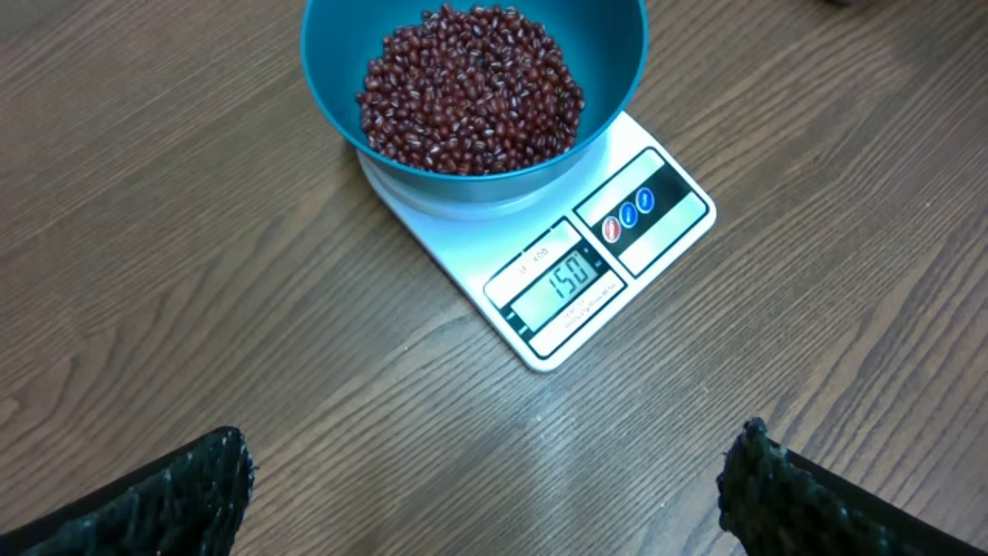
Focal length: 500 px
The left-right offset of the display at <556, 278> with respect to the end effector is four centimetres right.
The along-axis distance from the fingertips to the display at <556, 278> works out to nineteen centimetres.
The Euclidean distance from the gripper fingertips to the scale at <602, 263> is twenty-one centimetres.
